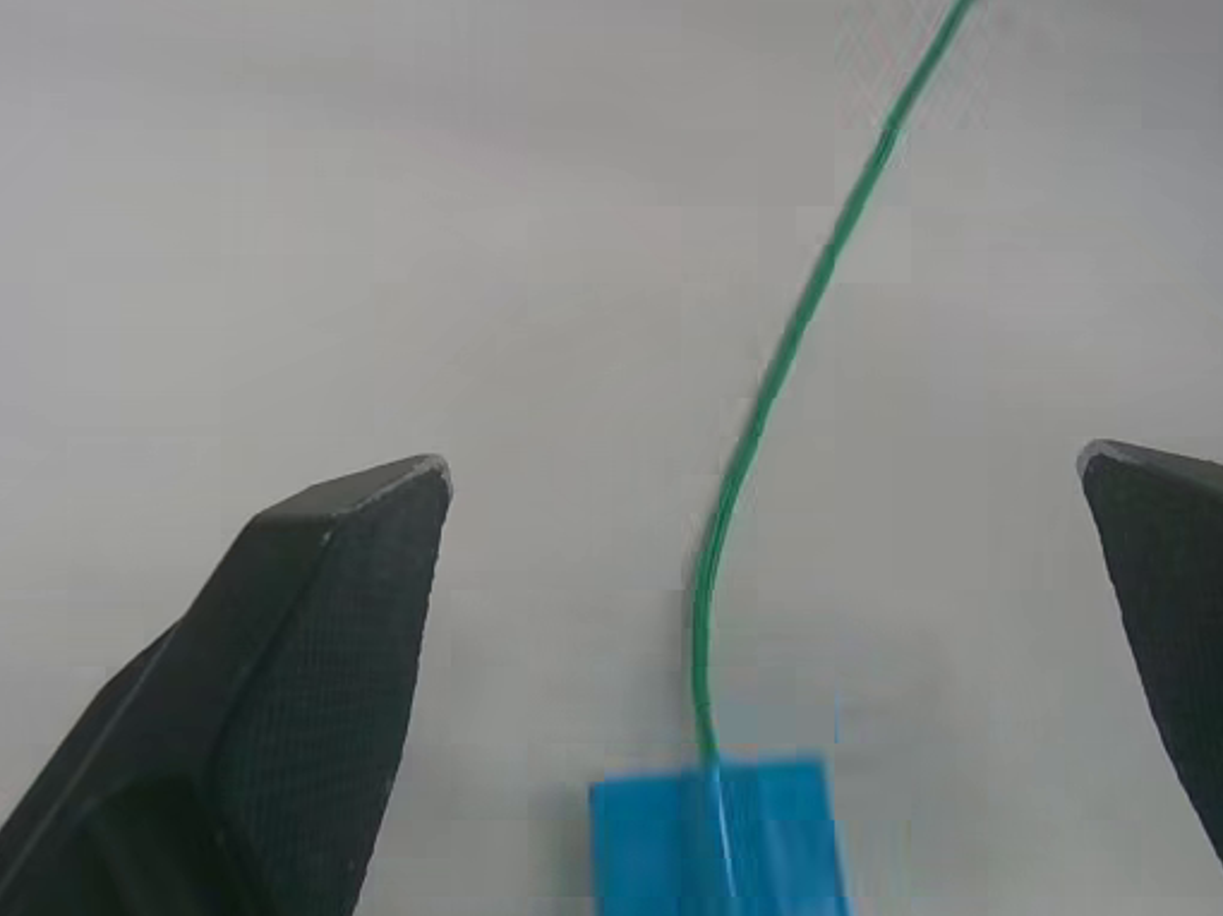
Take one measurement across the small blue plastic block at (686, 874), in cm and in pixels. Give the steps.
Actual span ≈ 2.6 cm
Edges: (596, 880), (838, 864)
Span in pixels = √((838 − 596)² + (880 − 864)²) = 243 px
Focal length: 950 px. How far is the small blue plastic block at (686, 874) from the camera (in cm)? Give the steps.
Distance from the camera = focal length × actual span / span in pixels = 950 × 2.6 / 243 = 10.2 cm
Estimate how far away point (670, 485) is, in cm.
13.8
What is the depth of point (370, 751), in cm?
7.8
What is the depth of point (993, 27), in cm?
20.4
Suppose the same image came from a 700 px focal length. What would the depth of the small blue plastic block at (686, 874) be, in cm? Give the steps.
Distance from the camera = focal length × actual span / span in pixels = 700 × 2.6 / 243 = 7.5 cm
